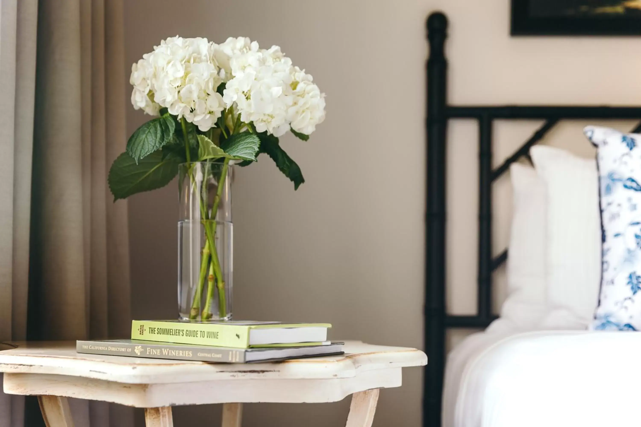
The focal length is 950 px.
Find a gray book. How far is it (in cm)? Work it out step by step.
Position in the image: (202, 351)
Edges: (75, 347), (343, 353)
Size in pixels = sqrt((343 - 75)^2 + (353 - 347)^2) = 268 px
Real size: about 28.0 cm
Distance = focal length * real size / size in pixels = 950 * 28.0 / 268 = 99.3 cm
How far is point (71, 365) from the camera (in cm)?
96.9
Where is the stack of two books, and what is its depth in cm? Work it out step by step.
Position in the image: (218, 341)
Edges: (75, 345), (343, 343)
Size in pixels = sqrt((343 - 75)^2 + (345 - 343)^2) = 268 px
Real size: about 28.1 cm
Distance = focal length * real size / size in pixels = 950 * 28.1 / 268 = 99.6 cm
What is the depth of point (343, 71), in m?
1.656
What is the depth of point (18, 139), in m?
1.175
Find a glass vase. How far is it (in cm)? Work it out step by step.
Position in the image: (205, 241)
Edges: (205, 162), (205, 319)
Size in pixels = 319 - 162 = 157 px
Real size: about 19.1 cm
Distance = focal length * real size / size in pixels = 950 * 19.1 / 157 = 115.6 cm
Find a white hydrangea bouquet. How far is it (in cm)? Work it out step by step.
Position in the image: (214, 113)
Edges: (110, 169), (310, 77)
Size in pixels = sqrt((310 - 110)^2 + (169 - 77)^2) = 220 px
Real size: about 26.4 cm
Distance = focal length * real size / size in pixels = 950 * 26.4 / 220 = 114.0 cm
